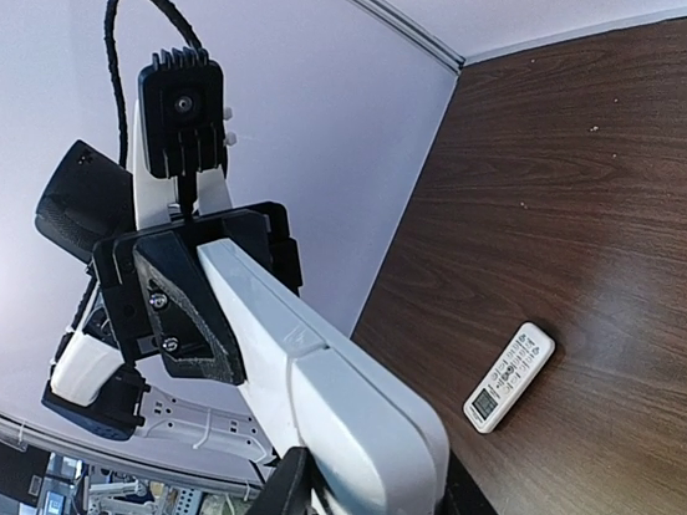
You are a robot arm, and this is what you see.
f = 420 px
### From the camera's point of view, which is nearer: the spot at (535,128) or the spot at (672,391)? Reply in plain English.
Pretty sure it's the spot at (672,391).

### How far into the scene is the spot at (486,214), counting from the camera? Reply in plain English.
0.581 meters from the camera.

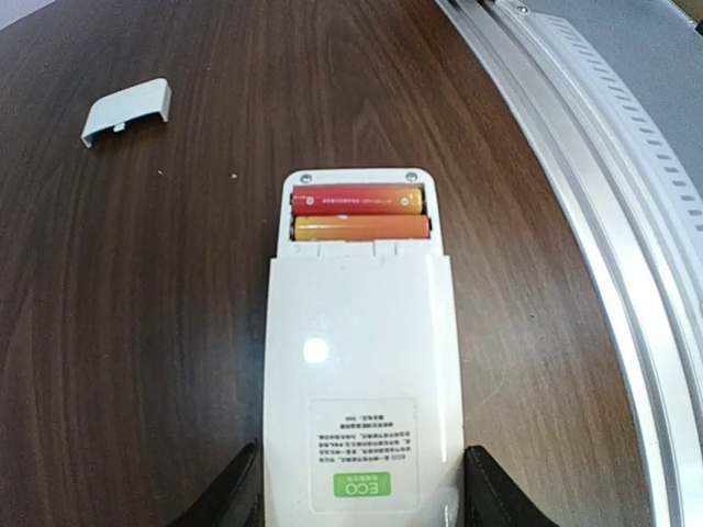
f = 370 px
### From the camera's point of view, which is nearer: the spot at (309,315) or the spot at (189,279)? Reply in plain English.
Pretty sure it's the spot at (309,315).

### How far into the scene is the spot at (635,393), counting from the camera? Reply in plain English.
0.126 meters from the camera.

